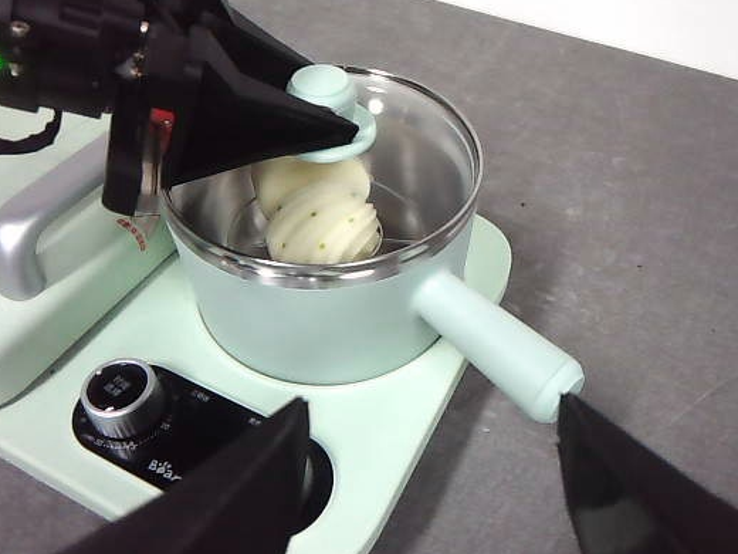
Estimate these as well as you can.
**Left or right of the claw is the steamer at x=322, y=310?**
Left

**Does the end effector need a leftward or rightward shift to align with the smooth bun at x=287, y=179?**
Left

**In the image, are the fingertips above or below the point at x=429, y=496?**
Above

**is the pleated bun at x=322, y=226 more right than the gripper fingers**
No

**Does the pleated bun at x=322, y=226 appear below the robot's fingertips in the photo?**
No

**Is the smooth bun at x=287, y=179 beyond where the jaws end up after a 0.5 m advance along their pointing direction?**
No

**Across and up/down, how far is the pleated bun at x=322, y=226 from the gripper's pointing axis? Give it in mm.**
55 mm to the left and 25 mm down

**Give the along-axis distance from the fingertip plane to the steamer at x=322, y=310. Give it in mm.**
154 mm

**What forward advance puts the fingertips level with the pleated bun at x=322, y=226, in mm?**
195 mm

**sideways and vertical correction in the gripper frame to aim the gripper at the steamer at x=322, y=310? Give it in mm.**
50 mm to the left and 50 mm down

